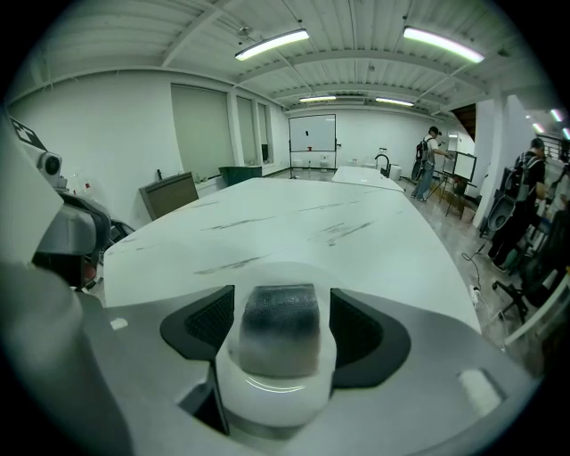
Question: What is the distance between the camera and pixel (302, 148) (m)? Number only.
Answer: 3.26

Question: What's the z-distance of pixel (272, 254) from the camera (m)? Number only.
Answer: 0.20

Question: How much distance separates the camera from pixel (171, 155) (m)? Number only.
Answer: 1.86

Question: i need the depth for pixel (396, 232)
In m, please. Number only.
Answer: 0.22

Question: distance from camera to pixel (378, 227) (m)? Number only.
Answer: 0.24

